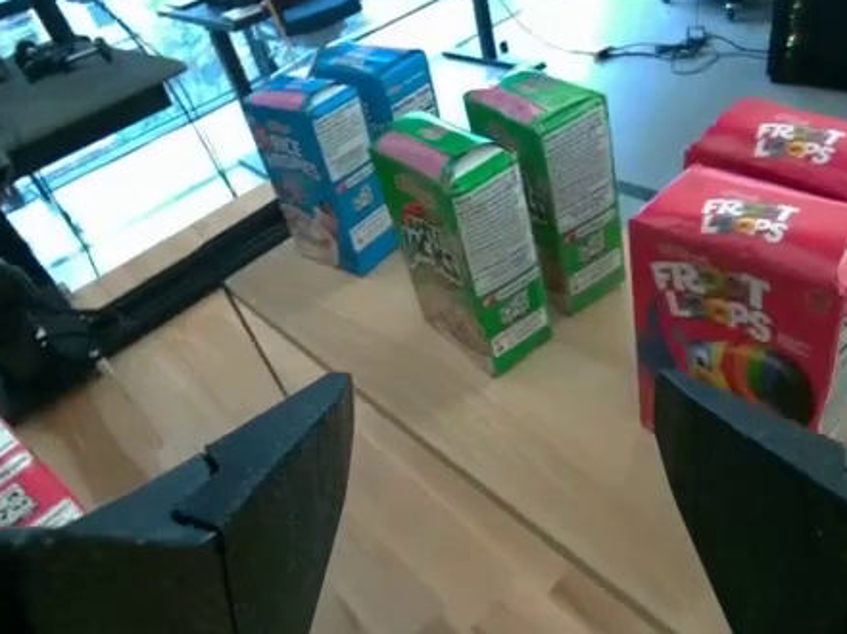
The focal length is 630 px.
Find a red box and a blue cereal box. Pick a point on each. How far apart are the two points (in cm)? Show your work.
Red box: at (767, 262), depth: about 18.9 cm
Blue cereal box: at (306, 112), depth: about 36.0 cm
Difference in the image plane: about 20.3 cm
Depth difference = 36.0 - 18.9 = 17.1 cm
Total distance = sqrt(difference in the image plane^2 + depth difference^2) = sqrt(20.3^2 + 17.1^2) = 26.5 cm
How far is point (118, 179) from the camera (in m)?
3.16
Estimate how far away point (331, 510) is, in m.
0.09
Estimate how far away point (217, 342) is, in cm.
65.4
